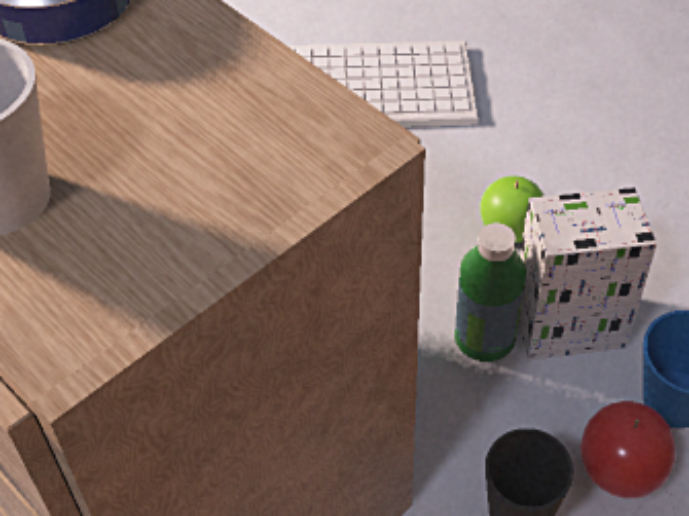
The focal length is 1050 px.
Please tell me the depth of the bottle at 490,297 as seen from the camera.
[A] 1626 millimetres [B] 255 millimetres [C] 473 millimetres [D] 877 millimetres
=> D
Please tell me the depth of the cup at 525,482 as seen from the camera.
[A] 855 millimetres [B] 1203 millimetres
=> A
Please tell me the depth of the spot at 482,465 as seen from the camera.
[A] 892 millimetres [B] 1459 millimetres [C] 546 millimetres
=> A
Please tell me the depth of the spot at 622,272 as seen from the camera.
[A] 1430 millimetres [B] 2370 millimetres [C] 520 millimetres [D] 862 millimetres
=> D
